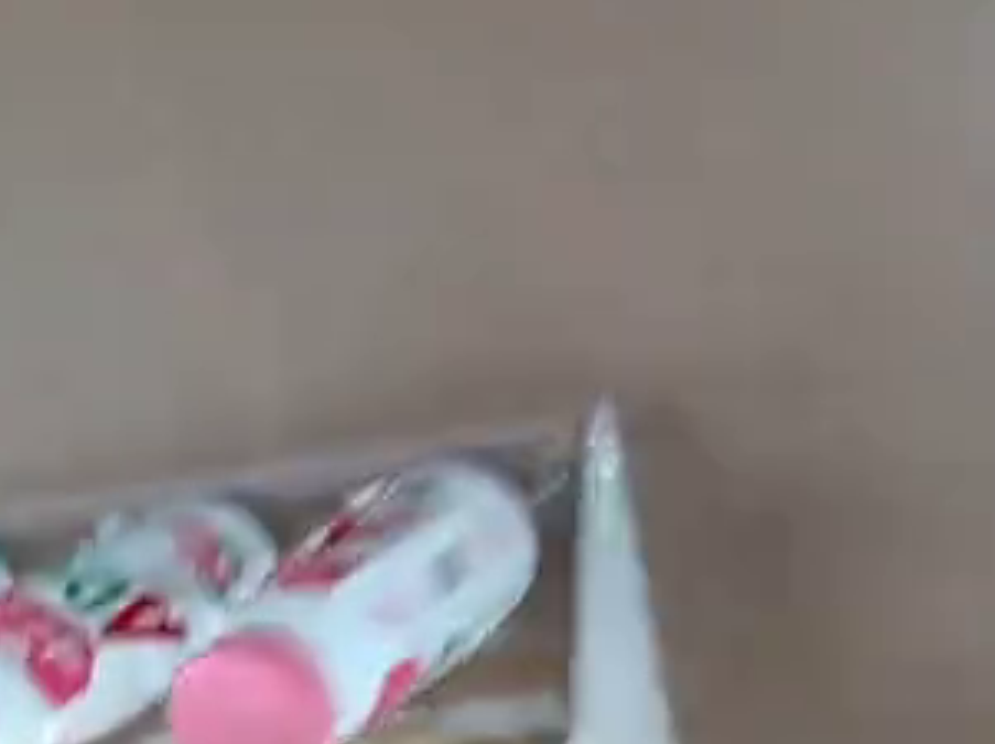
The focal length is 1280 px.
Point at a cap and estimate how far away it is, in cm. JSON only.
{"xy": [252, 715], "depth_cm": 32.5}
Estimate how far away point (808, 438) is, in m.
0.478
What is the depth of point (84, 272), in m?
0.522
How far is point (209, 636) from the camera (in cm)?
46.6
